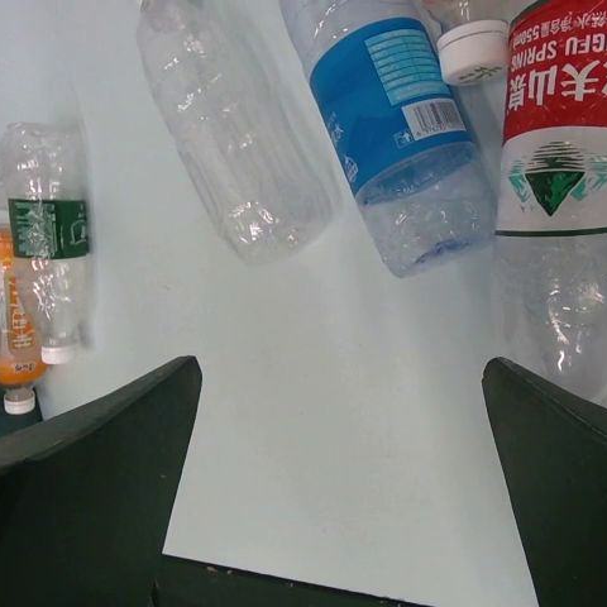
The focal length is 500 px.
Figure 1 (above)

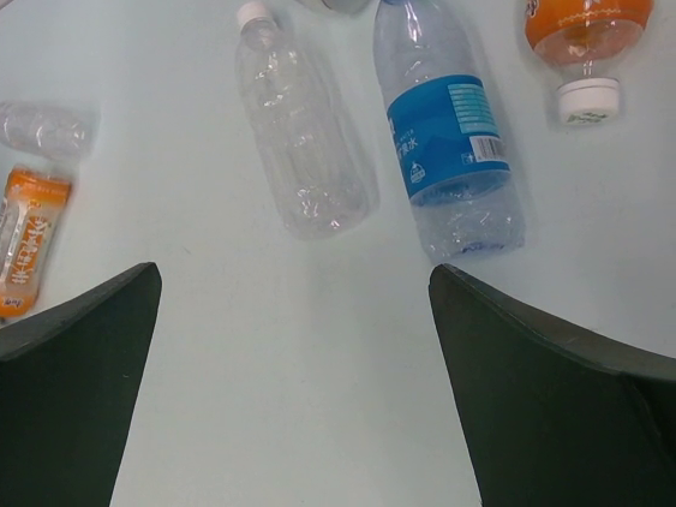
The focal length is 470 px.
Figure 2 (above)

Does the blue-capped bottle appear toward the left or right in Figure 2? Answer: right
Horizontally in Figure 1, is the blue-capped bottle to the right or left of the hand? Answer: right
